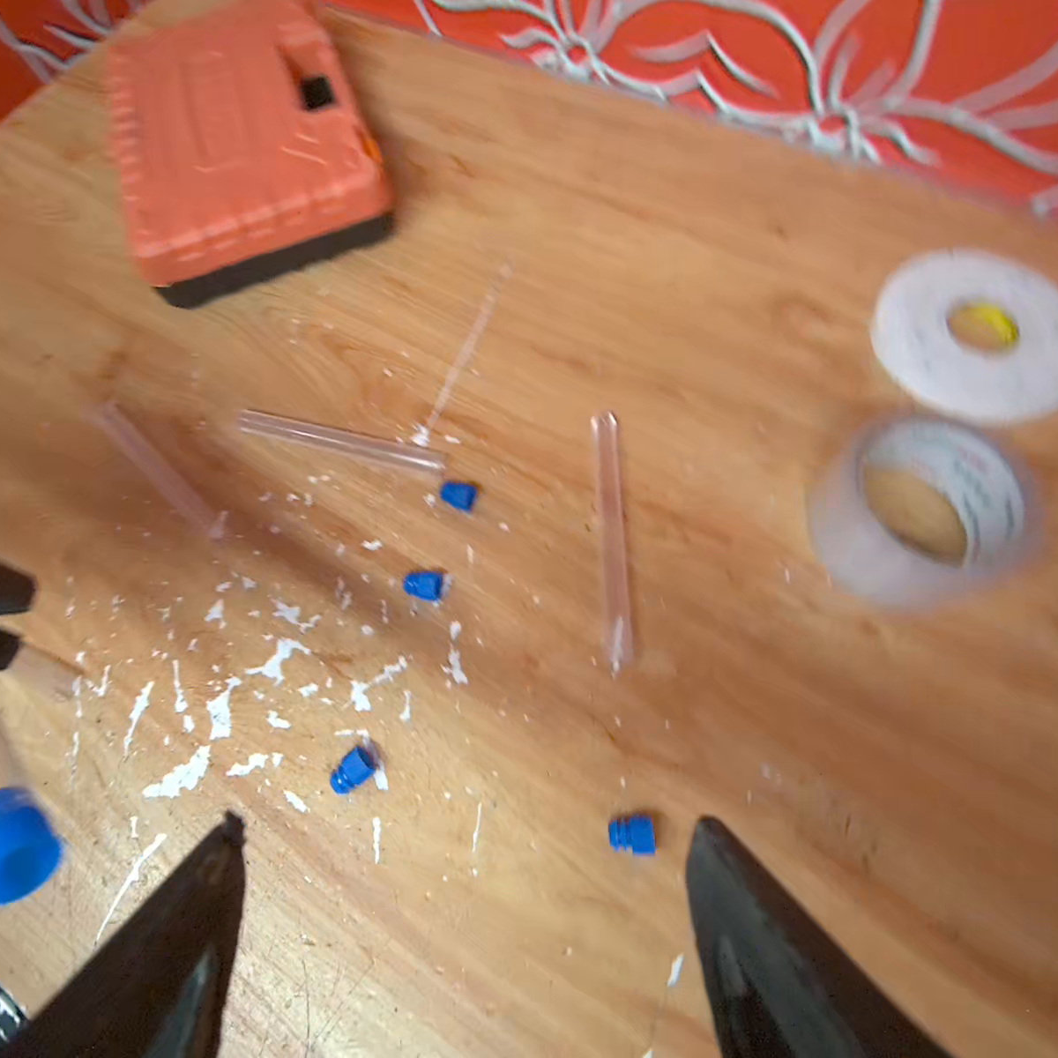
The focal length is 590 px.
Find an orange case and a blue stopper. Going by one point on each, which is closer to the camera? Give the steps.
Orange case: pixel (243, 148), depth: about 44.9 cm
Blue stopper: pixel (8, 835), depth: about 14.5 cm
Comparison: 14.5 < 44.9
Closer: blue stopper
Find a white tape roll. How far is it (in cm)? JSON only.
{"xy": [1002, 387], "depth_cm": 36.7}
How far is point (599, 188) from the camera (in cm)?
48.4
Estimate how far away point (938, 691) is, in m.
0.308
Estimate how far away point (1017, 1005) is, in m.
0.255
